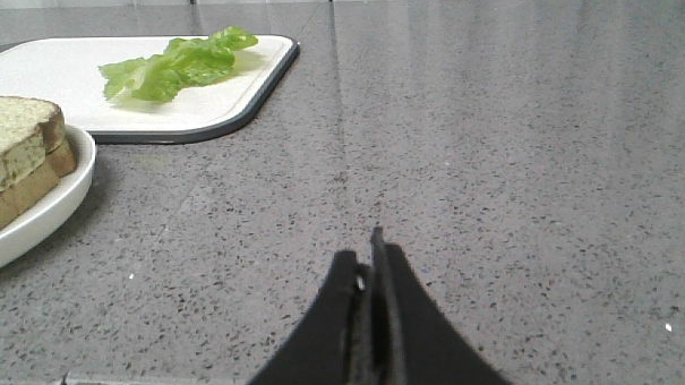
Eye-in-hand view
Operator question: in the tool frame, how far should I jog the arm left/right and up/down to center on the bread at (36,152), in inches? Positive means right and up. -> [-7.1, -1.8]
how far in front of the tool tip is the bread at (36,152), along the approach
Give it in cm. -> 18.7
